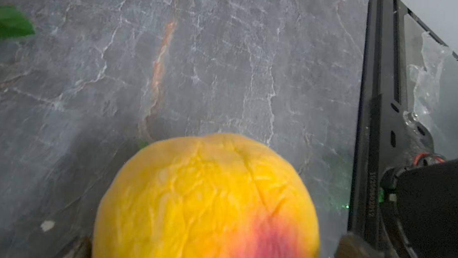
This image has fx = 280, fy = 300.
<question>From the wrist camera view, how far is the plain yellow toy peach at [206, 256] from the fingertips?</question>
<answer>1.0 inches.</answer>
